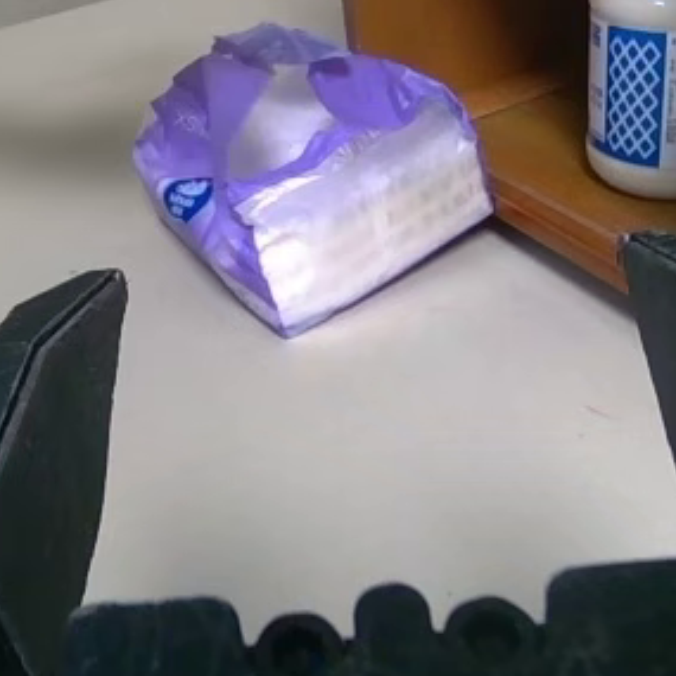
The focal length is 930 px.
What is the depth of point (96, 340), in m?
0.10
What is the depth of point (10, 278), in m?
0.32
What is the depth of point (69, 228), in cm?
35.7
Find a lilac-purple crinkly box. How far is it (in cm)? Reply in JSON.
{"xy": [311, 167], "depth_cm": 27.9}
